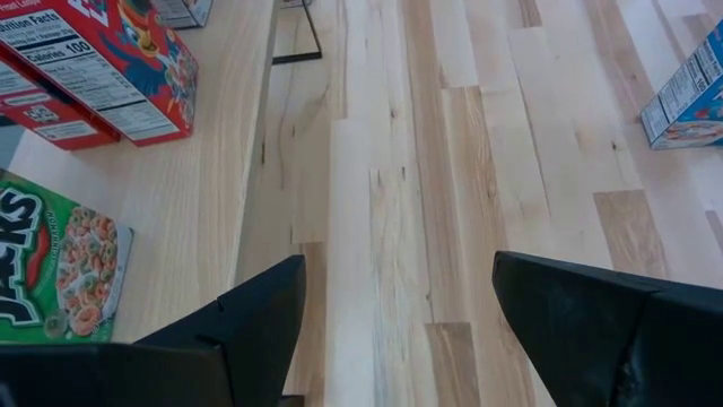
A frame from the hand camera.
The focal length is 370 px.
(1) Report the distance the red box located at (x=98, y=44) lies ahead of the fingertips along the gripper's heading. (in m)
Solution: 0.108 metres.
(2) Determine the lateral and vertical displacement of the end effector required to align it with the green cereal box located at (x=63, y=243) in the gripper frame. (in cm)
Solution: 16.4 centimetres left; 2.5 centimetres down.
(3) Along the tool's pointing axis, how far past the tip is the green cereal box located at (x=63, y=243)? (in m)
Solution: 0.070 metres.
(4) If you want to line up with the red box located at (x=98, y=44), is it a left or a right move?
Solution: Left.
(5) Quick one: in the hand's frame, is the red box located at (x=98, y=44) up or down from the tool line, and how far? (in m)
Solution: 0.070 metres up.
